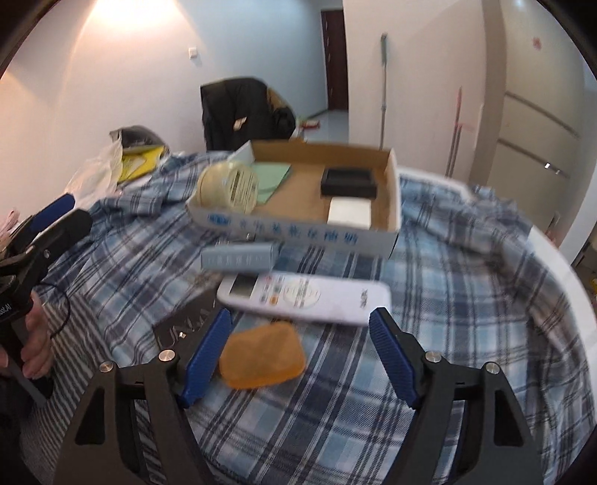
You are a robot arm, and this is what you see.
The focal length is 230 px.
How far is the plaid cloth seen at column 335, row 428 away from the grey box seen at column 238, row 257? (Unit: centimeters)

About 15.3 cm, straight-line.

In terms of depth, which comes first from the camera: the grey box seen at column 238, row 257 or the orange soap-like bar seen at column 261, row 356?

Looks like the orange soap-like bar.

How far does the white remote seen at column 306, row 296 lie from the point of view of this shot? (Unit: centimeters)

About 17.8 cm from the camera.

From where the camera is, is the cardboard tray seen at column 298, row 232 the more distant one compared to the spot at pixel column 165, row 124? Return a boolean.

false

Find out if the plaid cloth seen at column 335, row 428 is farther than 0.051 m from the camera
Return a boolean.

true

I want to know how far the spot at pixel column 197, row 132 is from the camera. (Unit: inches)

Depth: 68.4 in.

